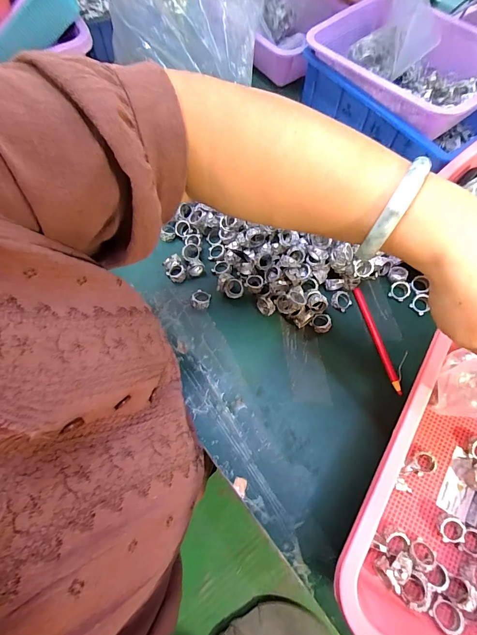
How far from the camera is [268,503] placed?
33.2cm

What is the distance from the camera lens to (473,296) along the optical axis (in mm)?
182

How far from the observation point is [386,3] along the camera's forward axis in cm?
49.9

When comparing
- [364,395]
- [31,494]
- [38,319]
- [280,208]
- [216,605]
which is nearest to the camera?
[31,494]

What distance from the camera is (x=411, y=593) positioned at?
11.66 inches

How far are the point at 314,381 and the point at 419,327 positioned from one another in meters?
0.158

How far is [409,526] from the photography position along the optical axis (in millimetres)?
319

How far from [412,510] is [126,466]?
29.4cm

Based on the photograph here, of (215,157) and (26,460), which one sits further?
(215,157)

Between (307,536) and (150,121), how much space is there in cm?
38.0

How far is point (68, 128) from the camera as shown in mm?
173

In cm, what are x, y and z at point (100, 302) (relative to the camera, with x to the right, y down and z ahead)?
(-9.9, -1.1, 22.9)

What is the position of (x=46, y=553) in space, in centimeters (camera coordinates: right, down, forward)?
(-9.2, 11.4, 15.4)

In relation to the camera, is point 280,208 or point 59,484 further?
point 280,208

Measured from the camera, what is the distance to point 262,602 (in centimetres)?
86.5

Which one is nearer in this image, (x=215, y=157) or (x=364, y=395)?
(x=215, y=157)

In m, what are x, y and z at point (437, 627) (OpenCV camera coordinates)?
(0.176, 0.276, 0.284)

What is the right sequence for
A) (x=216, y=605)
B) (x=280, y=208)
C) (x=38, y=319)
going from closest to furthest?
(x=38, y=319) → (x=280, y=208) → (x=216, y=605)

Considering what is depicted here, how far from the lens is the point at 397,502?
327 millimetres

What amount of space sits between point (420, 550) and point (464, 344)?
0.240 m

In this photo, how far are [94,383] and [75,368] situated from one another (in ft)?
0.048

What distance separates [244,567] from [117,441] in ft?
3.117

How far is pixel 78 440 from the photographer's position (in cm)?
19.9
